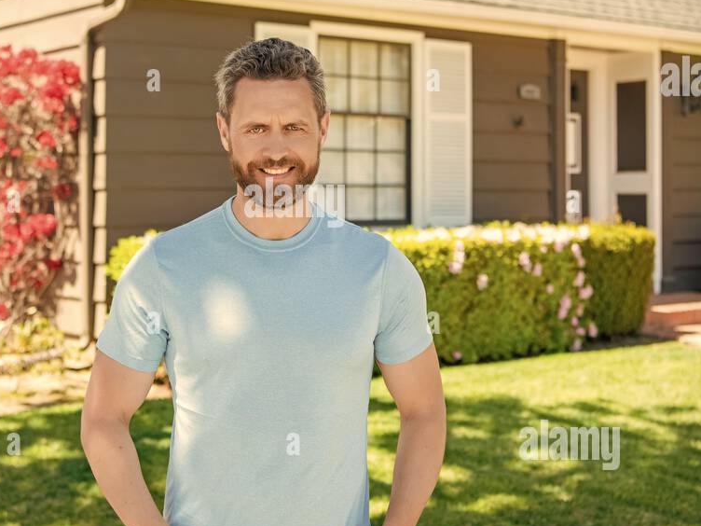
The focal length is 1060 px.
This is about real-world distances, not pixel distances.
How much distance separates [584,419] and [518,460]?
958 mm

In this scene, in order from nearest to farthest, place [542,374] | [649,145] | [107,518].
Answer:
1. [107,518]
2. [542,374]
3. [649,145]

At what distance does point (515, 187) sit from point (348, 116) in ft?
7.34

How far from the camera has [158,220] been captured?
8.47 meters

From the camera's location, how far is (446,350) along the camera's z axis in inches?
341

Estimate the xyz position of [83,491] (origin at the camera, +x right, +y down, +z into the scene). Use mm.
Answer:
(-1336, 1140, 5264)

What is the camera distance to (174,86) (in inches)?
333

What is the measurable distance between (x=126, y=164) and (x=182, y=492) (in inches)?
254

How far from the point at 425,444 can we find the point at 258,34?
286 inches

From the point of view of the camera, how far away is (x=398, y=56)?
33.3ft

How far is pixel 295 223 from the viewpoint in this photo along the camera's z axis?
2057mm

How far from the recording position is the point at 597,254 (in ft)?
32.0

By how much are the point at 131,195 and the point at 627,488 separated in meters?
4.55

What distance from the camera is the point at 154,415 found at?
6.66 meters

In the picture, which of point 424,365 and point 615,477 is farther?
point 615,477

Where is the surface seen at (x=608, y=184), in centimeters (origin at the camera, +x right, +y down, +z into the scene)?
(309, -95, 1290)

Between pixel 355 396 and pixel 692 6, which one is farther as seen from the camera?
pixel 692 6

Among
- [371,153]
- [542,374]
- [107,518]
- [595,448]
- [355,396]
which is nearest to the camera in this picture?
[355,396]

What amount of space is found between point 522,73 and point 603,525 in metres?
6.93

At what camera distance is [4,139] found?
27.5 feet

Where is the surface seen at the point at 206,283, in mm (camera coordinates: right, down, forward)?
(-273, 38, 2001)

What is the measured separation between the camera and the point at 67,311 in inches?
341

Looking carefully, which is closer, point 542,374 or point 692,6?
point 542,374
